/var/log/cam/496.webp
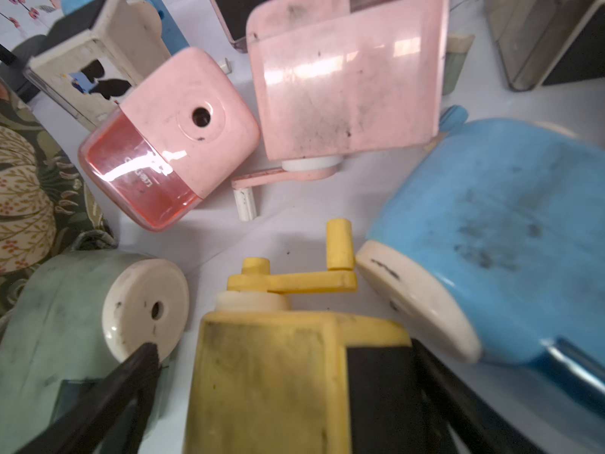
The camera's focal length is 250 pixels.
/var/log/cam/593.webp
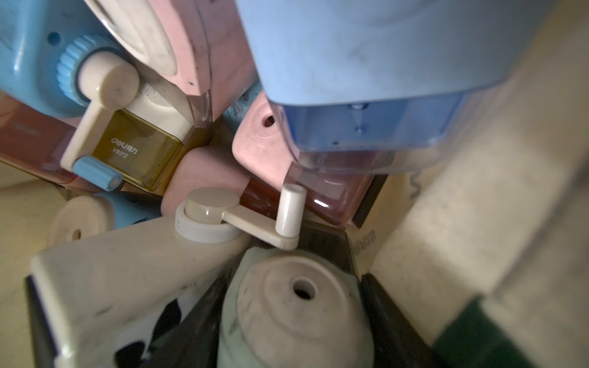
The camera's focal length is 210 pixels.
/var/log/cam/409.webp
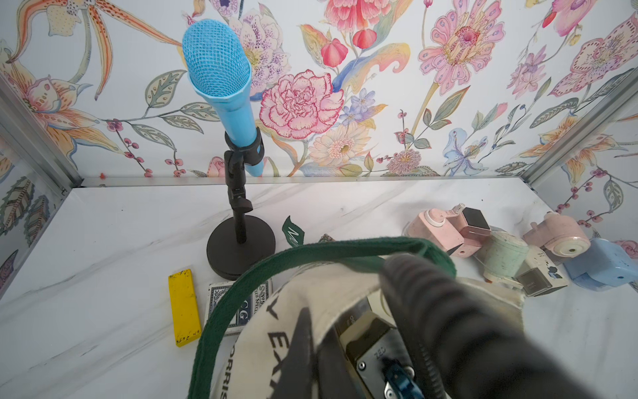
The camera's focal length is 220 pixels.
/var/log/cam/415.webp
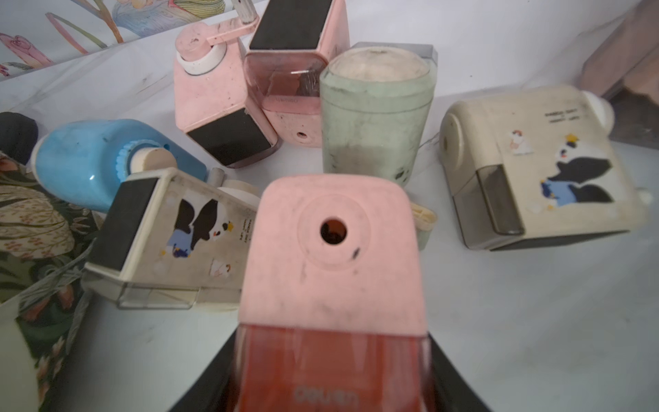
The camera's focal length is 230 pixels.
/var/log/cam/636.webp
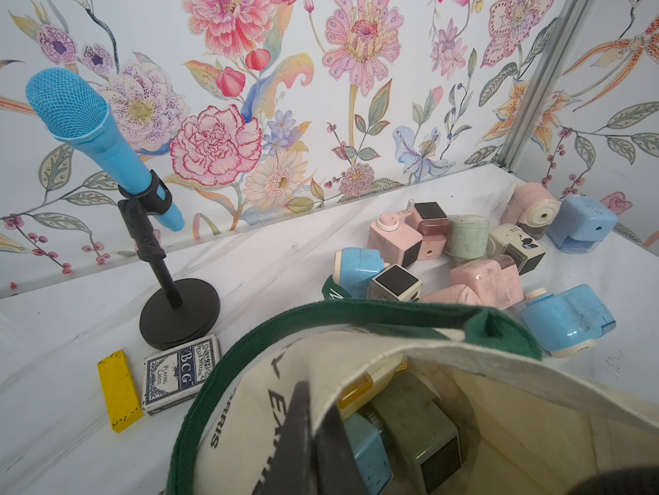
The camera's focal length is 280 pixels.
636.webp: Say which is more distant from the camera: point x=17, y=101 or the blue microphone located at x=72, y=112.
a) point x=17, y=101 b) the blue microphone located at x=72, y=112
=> a)
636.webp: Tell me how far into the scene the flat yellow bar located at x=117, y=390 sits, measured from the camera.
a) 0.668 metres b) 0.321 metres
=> b)
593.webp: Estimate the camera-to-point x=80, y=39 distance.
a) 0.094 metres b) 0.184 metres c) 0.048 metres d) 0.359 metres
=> a)
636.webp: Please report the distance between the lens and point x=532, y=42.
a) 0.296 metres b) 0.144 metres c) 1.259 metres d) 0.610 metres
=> d)
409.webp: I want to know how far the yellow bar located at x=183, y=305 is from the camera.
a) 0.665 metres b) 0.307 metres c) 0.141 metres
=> b)
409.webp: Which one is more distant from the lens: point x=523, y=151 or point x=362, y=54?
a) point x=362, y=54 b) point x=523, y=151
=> b)
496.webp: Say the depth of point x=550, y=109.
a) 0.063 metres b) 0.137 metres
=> b)
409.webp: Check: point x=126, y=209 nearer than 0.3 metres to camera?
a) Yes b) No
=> b)
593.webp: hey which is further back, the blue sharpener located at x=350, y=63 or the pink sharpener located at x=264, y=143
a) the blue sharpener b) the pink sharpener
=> b)
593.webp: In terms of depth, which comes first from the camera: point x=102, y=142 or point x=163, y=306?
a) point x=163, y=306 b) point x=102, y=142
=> a)
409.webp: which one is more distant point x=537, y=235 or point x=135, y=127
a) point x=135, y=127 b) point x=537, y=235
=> b)
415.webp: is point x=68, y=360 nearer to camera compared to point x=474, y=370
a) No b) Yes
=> a)
